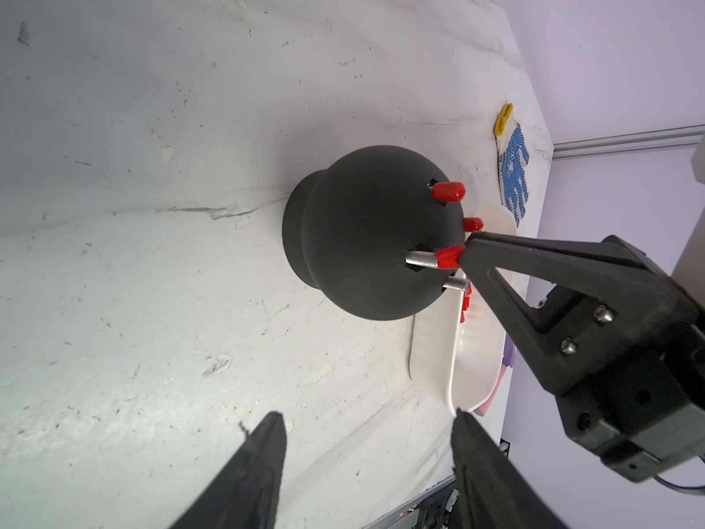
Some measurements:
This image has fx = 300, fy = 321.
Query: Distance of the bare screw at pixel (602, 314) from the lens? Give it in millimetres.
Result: 129 millimetres.
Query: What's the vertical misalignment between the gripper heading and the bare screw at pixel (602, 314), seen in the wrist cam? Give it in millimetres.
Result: Up: 10 millimetres.
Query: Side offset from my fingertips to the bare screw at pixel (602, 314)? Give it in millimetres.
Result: Right: 100 millimetres.
